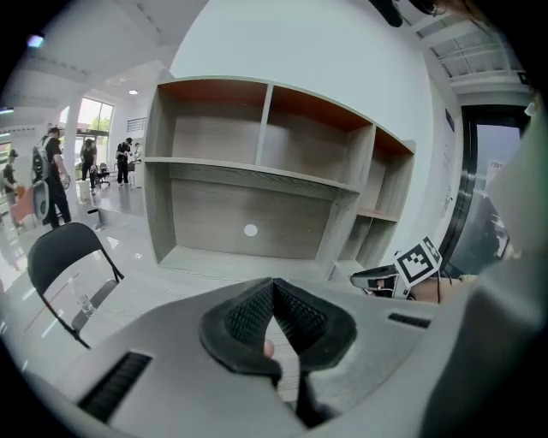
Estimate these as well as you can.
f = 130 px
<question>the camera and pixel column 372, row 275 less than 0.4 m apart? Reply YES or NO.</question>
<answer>YES</answer>
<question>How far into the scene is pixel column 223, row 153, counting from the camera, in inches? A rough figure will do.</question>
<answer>15 in</answer>
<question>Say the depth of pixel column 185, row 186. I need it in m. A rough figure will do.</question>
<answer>0.40 m</answer>
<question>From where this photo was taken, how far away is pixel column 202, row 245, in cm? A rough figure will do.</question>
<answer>48 cm</answer>
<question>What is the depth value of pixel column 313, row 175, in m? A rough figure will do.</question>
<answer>0.44 m</answer>
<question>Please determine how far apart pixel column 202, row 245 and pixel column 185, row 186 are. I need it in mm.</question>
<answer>238 mm</answer>
